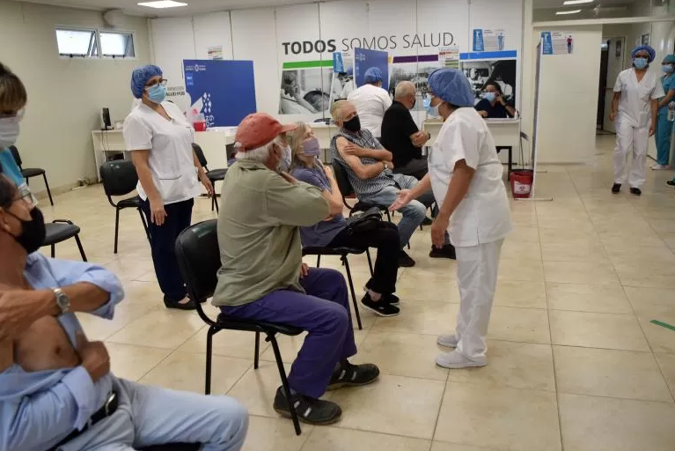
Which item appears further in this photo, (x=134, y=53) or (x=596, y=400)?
(x=134, y=53)

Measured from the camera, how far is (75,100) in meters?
8.40

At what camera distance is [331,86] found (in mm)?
9314

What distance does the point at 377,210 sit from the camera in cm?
343

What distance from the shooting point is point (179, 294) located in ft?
12.3

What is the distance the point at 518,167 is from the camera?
345 inches

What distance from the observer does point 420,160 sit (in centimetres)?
491

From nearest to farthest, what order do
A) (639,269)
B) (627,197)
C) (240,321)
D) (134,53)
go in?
(240,321)
(639,269)
(627,197)
(134,53)

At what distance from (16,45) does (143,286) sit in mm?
5008

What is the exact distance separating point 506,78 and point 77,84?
612 cm

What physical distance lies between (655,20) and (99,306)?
27.9 feet

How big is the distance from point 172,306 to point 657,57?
883 centimetres

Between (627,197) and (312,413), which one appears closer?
(312,413)

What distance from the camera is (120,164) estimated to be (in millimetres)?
4910

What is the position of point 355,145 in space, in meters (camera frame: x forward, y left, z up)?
(3.96, -0.12, 0.53)

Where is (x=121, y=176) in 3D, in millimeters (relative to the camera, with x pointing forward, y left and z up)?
(4884, 1797, 406)

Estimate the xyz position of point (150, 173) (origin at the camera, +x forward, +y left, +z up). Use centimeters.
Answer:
(350, 112, 31)

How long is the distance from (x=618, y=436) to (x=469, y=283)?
88 cm

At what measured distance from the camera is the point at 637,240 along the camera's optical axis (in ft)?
15.9

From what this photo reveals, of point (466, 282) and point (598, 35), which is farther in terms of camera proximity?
point (598, 35)

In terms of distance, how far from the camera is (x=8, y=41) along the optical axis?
24.1ft

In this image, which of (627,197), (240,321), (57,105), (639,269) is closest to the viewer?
(240,321)

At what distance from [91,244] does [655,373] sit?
4625mm
